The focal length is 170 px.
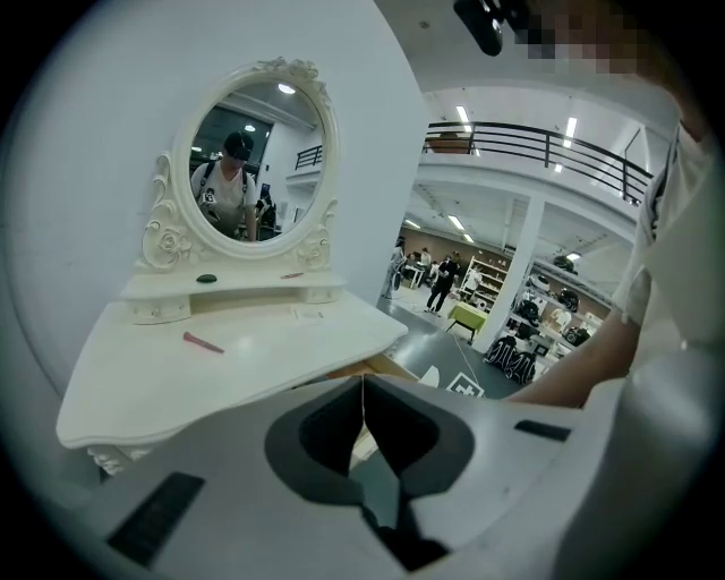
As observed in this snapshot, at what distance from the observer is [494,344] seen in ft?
6.421

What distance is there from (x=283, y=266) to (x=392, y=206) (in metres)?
0.732

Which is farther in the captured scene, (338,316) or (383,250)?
(383,250)

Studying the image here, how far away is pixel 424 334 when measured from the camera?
7.986 feet

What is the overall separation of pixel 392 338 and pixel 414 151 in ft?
3.743

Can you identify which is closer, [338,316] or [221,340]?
[221,340]

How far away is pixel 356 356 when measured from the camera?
43.9cm

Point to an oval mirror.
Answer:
[254,159]

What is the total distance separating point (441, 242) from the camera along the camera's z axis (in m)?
4.934

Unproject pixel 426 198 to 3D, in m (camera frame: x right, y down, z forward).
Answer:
(1.659, -2.291, 3.811)

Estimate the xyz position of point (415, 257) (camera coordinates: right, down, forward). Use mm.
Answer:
(1696, -1010, 5067)

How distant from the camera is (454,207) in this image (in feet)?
12.476

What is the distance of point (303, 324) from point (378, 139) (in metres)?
0.902

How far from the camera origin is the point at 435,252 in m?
4.995

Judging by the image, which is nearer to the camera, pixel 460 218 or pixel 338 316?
pixel 338 316

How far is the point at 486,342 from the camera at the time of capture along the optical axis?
2.155 meters

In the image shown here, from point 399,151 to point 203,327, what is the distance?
118.7 cm

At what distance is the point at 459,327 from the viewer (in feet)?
10.399
